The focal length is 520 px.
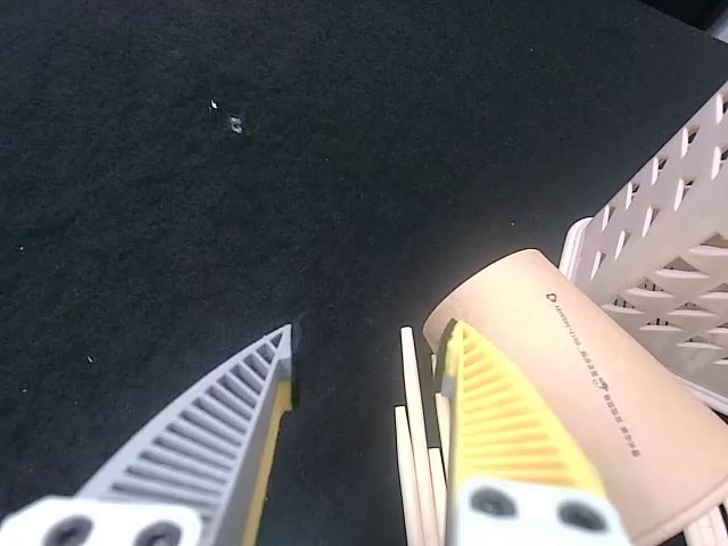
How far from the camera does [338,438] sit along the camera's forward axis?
187 mm

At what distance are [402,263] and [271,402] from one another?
0.415 ft

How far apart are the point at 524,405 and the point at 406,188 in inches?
6.23

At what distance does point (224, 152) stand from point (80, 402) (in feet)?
0.401

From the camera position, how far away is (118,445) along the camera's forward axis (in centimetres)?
17.6

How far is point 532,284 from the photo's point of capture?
0.525 ft

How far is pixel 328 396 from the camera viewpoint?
0.194 metres

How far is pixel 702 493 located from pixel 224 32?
0.283 metres

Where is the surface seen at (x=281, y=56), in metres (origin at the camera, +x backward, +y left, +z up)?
(-0.278, 0.038, 0.112)

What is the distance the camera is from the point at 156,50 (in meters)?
0.266

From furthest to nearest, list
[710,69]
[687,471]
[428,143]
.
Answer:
1. [710,69]
2. [428,143]
3. [687,471]

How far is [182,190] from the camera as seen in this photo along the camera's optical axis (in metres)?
0.228

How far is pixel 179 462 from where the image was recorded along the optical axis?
0.286 ft

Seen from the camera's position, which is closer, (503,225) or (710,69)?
(503,225)

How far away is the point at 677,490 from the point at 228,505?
0.105 metres

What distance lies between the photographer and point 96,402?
0.181 metres

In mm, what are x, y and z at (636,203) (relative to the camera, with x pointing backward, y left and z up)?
(-196, -108, 24)

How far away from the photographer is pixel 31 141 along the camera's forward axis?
229 millimetres

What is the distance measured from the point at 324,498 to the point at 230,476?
0.102 metres

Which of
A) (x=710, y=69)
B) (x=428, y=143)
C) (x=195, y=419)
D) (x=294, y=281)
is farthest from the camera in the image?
(x=710, y=69)

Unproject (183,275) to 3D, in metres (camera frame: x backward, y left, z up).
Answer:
(-0.209, 0.068, -0.004)

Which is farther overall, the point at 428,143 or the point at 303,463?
the point at 428,143

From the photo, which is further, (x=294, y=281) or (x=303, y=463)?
(x=294, y=281)
